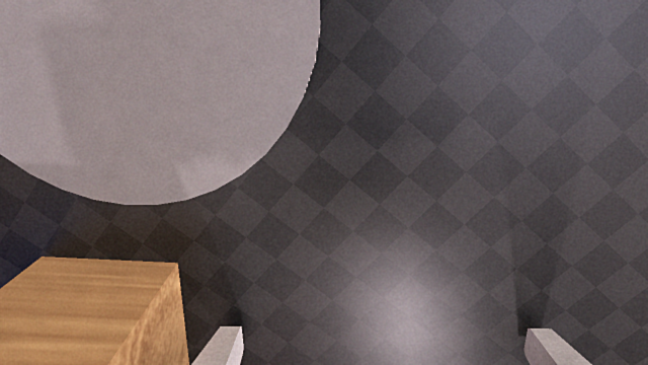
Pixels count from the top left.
In the real scene, the coaster at [150, 90] and point [319, 254] are separated by 55 millimetres, point to point.
The camera sees point [160, 363] at a depth of 97 millimetres.
In camera coordinates, point [127, 177] has a depth of 93 millimetres.
